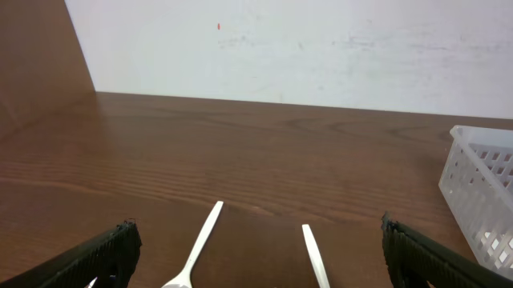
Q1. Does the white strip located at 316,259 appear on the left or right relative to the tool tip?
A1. right

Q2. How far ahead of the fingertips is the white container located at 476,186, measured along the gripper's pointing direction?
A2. around 15.5 centimetres

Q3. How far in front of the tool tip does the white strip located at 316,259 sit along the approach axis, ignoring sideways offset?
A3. around 11.9 centimetres

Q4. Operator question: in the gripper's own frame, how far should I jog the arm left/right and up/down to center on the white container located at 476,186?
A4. right 23.1 centimetres, down 8.8 centimetres

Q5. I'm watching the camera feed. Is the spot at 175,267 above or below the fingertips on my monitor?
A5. below

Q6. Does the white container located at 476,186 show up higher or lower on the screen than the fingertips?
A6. higher

